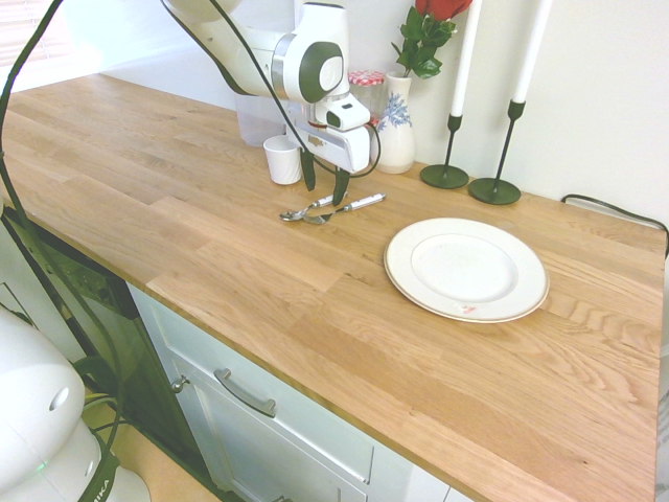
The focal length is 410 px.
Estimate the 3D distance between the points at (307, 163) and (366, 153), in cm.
15.6
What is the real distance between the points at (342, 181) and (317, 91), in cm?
20.8
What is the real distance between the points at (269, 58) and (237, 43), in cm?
5.4
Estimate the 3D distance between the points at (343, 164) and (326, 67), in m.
0.18
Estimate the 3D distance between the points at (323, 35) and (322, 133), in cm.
18.1
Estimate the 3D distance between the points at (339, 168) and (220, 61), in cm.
26.9
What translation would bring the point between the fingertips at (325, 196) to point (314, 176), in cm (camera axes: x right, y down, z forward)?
-2.4, -4.2, 0.8
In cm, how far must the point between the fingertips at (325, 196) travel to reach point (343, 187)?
7.0
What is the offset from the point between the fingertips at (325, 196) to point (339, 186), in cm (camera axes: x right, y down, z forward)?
2.7, -0.9, -6.8
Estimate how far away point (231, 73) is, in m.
0.61
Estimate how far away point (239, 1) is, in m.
0.42
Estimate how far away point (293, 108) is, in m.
0.78
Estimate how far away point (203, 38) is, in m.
0.53
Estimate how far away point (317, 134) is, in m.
0.75
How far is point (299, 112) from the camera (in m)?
0.77
